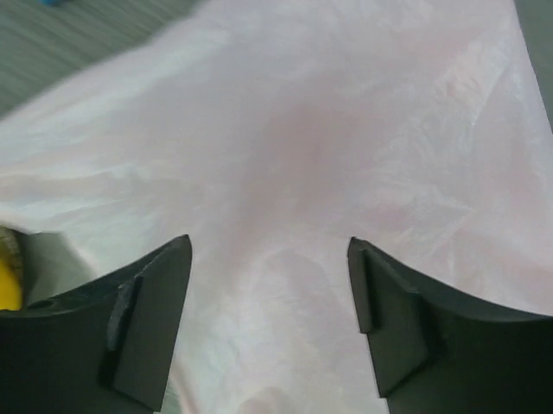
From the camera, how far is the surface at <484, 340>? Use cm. 6.5cm
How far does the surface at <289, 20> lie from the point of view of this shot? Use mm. 330mm
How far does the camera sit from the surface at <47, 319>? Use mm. 62mm
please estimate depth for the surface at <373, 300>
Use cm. 12.9cm
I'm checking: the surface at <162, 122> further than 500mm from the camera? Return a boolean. false
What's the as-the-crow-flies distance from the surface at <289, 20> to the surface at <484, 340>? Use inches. 13.4in
